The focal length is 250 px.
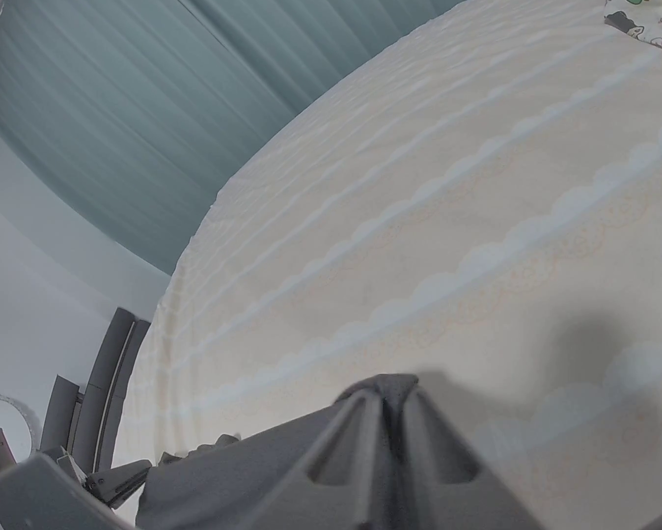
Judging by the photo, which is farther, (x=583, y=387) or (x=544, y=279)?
(x=544, y=279)

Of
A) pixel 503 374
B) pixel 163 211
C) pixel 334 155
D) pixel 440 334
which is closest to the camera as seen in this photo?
pixel 503 374

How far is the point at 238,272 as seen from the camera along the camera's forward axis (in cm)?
34.2

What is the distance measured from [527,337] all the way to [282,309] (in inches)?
7.02

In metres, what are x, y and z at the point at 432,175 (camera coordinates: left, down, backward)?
(-0.074, -0.067, -0.172)

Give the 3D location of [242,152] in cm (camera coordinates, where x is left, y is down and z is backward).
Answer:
(53.9, -64.9, -142.0)

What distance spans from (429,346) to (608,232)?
0.098m

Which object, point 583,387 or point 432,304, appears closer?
point 583,387

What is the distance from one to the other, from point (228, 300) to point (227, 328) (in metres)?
0.051

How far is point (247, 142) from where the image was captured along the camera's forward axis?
54.18 inches

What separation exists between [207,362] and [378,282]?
0.742ft

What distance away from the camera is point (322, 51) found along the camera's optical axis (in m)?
1.031

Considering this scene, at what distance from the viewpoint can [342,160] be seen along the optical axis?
1.012ft

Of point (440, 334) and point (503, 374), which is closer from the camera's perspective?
point (503, 374)

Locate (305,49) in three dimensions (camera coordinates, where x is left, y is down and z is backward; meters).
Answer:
(0.175, -1.043, -1.026)

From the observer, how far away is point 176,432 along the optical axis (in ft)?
0.805

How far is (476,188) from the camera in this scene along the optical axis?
0.447 feet

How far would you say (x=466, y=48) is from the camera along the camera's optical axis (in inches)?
10.94

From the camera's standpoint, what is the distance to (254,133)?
4.373ft

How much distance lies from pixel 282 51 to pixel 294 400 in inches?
56.90

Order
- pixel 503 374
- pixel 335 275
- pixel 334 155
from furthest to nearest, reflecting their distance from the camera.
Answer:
pixel 334 155
pixel 335 275
pixel 503 374

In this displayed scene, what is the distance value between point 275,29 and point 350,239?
136.6 cm

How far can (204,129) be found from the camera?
131.8 cm
